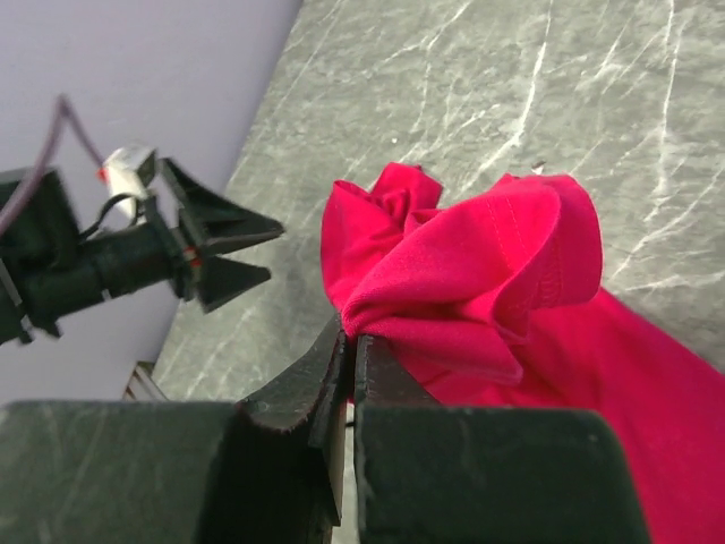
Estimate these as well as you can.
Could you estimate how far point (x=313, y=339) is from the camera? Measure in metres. approx. 0.492m
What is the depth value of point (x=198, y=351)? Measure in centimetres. approx. 63.6cm
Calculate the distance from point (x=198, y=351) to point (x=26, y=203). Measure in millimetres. approx. 356mm
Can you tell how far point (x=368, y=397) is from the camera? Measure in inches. approx. 3.1in
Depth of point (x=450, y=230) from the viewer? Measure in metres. approx. 0.144m
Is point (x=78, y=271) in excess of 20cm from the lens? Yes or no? yes
